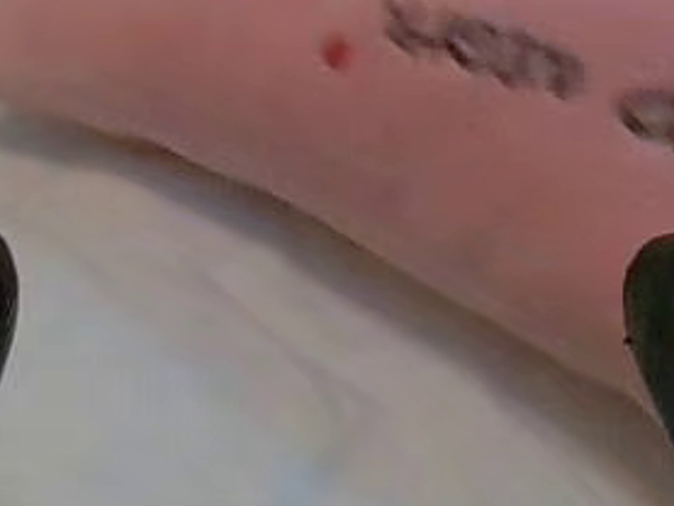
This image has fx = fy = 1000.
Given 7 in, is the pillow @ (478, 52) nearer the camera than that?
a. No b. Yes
a
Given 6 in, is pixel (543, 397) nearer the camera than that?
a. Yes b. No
b
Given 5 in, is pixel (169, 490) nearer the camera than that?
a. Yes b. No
b
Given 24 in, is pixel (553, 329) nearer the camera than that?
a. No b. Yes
b
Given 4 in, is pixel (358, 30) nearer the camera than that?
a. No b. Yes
a
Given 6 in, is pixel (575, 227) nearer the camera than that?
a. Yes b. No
b
